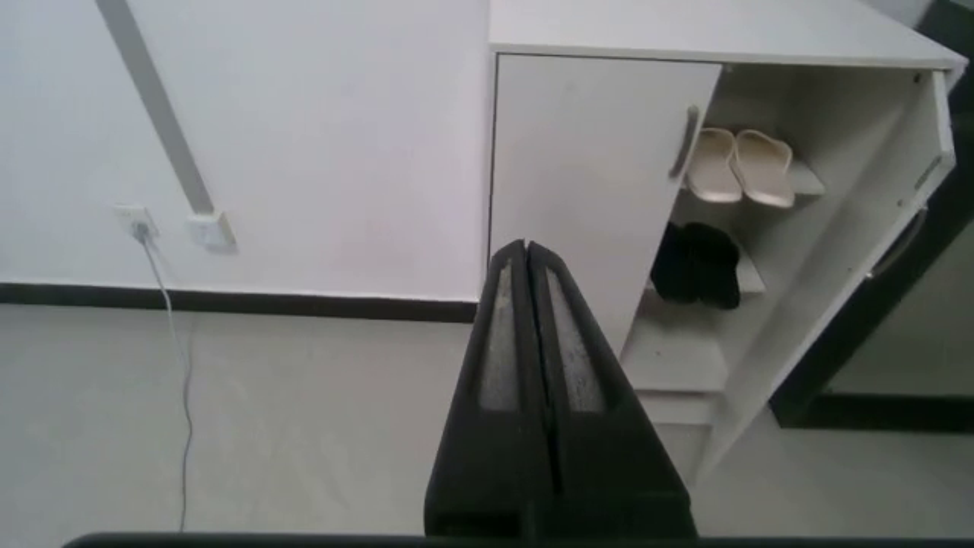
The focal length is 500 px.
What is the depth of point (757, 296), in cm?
85.1
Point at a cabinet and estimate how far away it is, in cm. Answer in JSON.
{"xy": [592, 168], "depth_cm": 58.9}
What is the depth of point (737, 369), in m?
0.897
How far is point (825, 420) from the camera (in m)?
1.031
